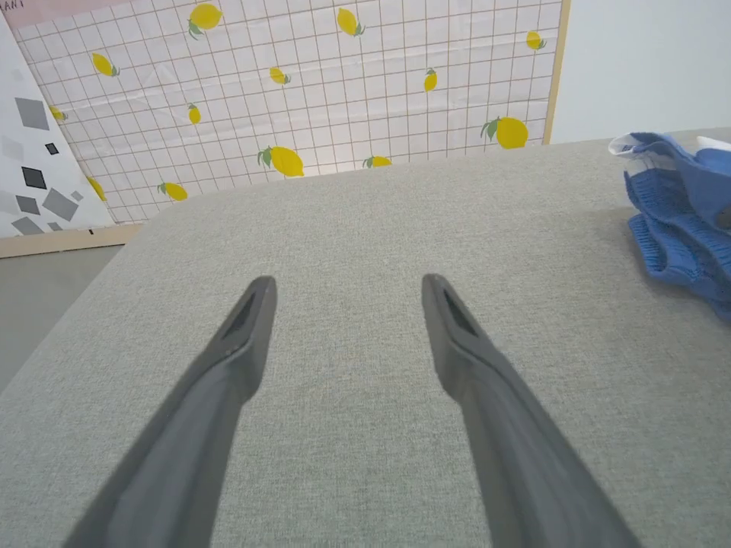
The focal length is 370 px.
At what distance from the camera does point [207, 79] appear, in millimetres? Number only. 851
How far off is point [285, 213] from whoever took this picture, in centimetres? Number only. 41.0
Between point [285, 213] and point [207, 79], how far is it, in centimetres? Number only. 66.7
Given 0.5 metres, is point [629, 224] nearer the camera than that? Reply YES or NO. YES.
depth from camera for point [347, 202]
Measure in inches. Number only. 16.1
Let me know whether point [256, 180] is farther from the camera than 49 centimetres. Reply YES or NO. YES.
